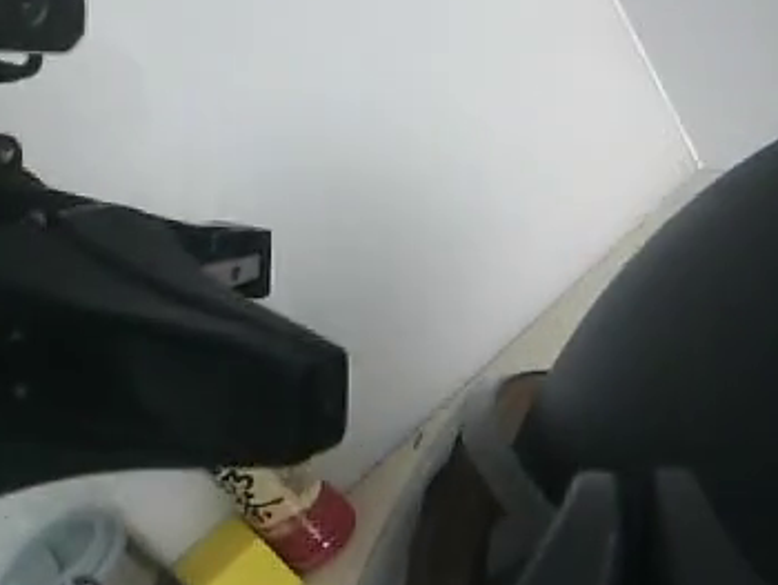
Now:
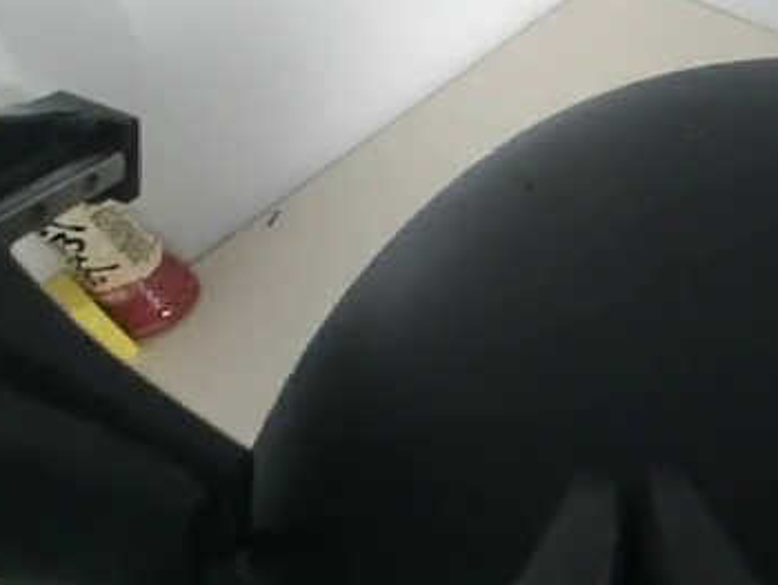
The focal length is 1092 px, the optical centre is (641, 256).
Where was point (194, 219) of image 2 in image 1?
[349, 447]
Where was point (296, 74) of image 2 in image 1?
[430, 303]
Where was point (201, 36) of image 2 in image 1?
[347, 277]
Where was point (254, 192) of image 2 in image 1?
[398, 418]
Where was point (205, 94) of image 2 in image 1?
[352, 329]
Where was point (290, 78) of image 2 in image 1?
[424, 307]
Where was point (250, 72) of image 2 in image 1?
[390, 305]
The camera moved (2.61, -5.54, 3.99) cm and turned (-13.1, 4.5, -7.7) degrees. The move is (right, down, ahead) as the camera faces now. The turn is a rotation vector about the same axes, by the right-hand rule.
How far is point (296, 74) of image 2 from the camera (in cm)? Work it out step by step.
Same point in image 1: (430, 303)
Lens distortion: small
Corrected for the turn = (430, 303) rotated by (13.1, -4.5, 7.7) degrees = (347, 14)
Shift in y = 14 - 74 = -60 px
Pixels from centre = 14 - 256 = -242 px
Depth = (focal length * move down - pixels from centre * move ahead) / shift = (1092 * (-5.54) - (-242) * 3.99) / (-60) = (-6049.68 - (-965.58)) / (-60) = -5084.1 / (-60) = 84.7 cm
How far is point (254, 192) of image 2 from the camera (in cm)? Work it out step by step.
Same point in image 1: (398, 418)
Lens distortion: small
Corrected for the turn = (398, 418) rotated by (13.1, -4.5, 7.7) degrees = (304, 128)
Shift in y = 128 - 192 = -64 px
Pixels from centre = 128 - 256 = -128 px
Depth = (focal length * move down - pixels from centre * move ahead) / shift = (1092 * (-5.54) - (-128) * 3.99) / (-64) = (-6049.68 - (-510.72)) / (-64) = -5538.96 / (-64) = 86.5 cm
